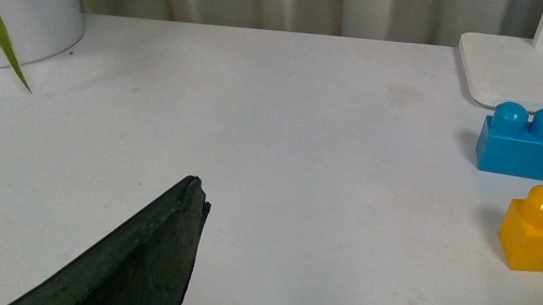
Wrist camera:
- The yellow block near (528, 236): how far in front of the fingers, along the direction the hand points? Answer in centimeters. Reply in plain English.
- Along the gripper's pointing direction, the yellow block near (528, 236) lies ahead of the fingertips by 12.1 cm.
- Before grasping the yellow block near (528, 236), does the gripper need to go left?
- no
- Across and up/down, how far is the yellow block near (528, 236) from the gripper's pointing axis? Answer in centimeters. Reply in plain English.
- To line the gripper up with the yellow block near (528, 236) in its own frame, it should move 11.5 cm right and 14.1 cm down.
